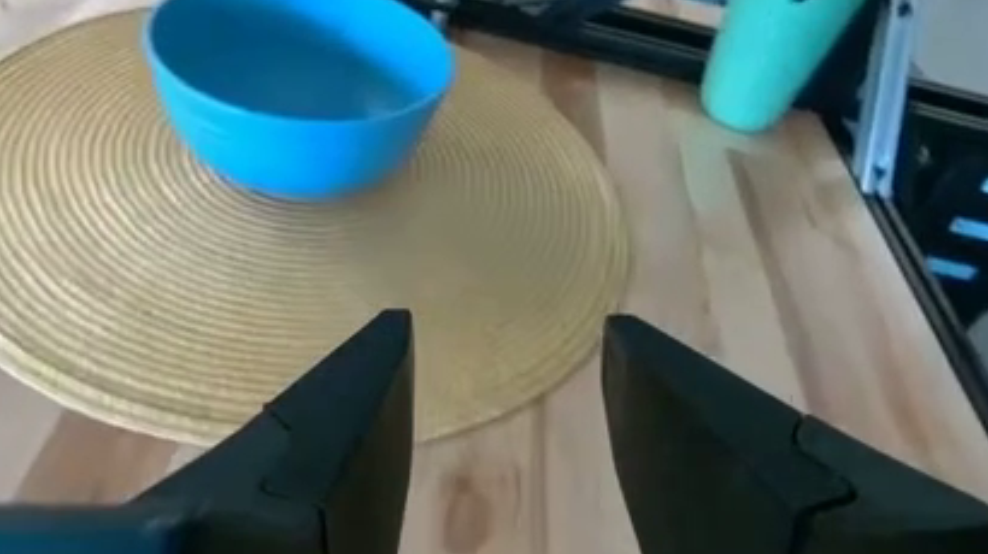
Along the viewing direction, how far away is the bowl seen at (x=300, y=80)?
0.448 meters.
Is the bowl positioned to the left or right of the gripper in this frame?
Left.
